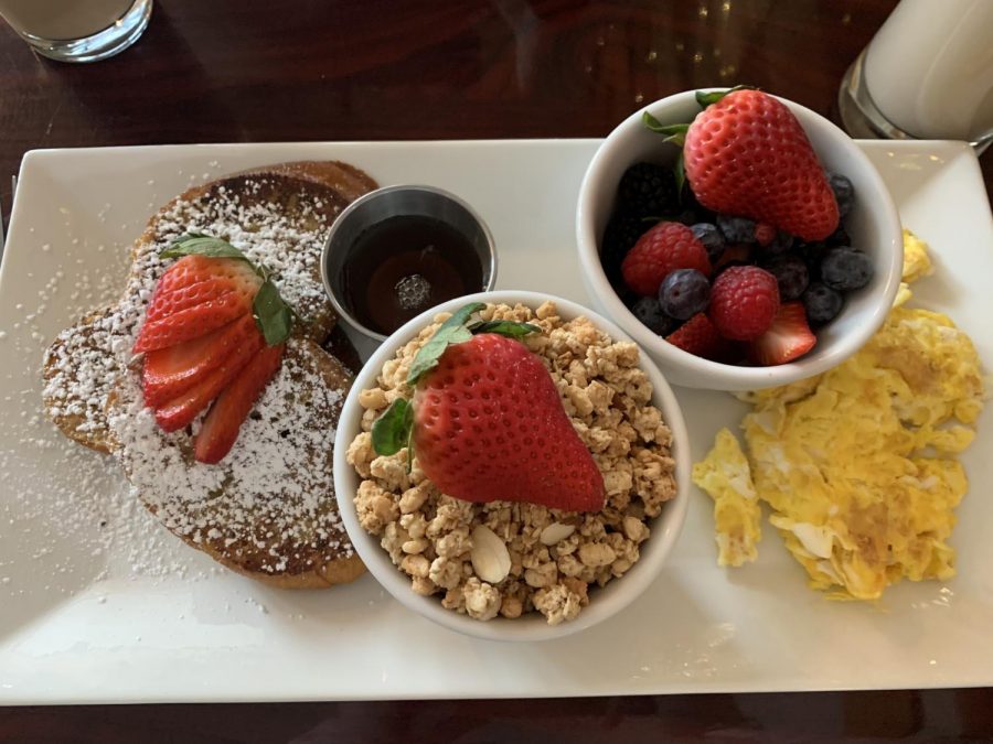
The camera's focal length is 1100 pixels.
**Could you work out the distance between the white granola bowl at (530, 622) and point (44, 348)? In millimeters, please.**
212

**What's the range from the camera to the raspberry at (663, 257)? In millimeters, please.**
362

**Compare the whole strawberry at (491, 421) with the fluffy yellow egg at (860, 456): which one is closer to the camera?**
whole strawberry

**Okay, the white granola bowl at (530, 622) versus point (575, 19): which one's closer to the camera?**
white granola bowl at (530, 622)

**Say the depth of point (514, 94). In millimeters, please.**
473

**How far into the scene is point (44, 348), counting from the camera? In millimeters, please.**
409

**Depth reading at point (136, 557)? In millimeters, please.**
390

